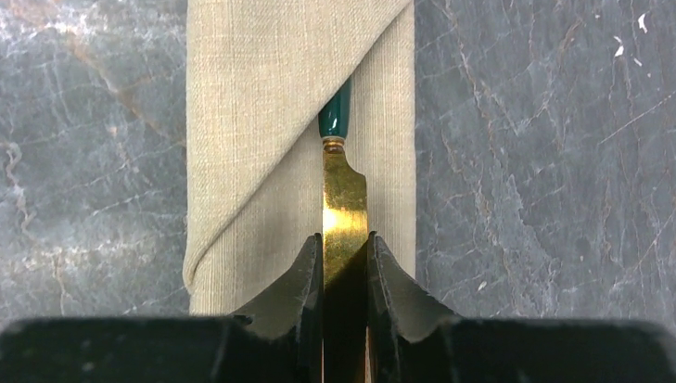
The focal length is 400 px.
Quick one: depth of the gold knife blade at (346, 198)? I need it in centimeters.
13.9
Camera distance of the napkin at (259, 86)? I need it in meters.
0.134
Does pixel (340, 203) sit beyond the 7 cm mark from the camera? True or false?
true
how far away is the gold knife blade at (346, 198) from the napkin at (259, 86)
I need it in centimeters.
4.7
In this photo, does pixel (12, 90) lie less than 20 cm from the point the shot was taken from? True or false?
true
